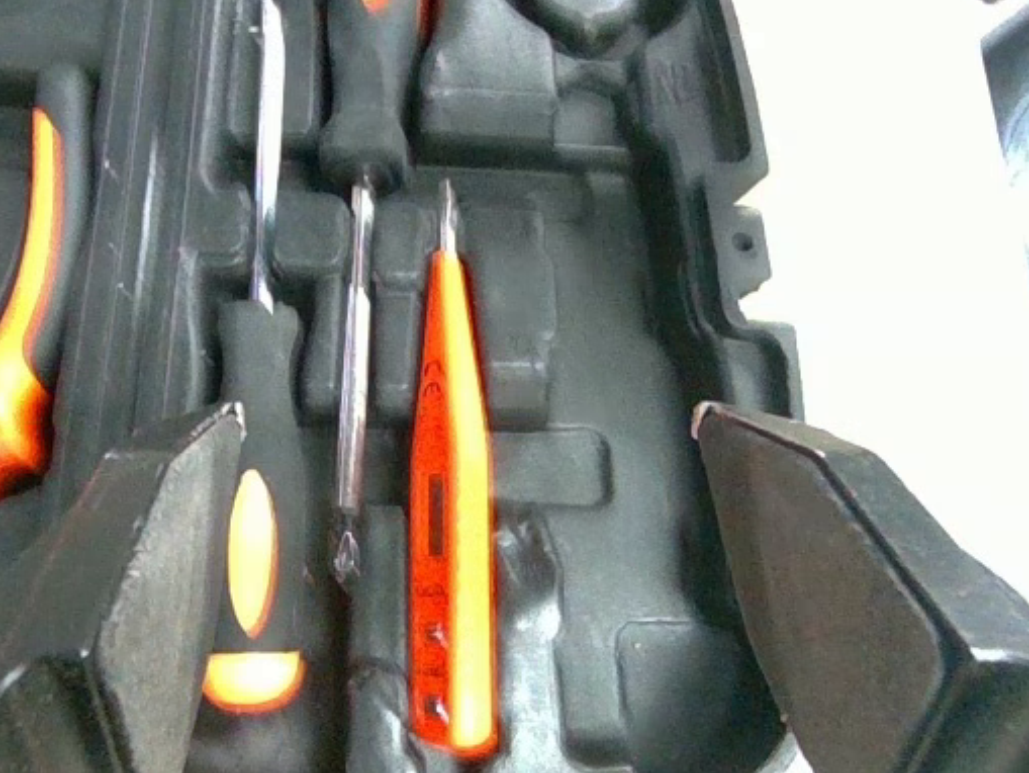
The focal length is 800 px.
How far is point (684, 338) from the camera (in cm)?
17.4
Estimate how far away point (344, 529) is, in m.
0.149
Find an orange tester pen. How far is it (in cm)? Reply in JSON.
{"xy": [449, 508], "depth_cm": 14.8}
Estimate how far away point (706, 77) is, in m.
0.191
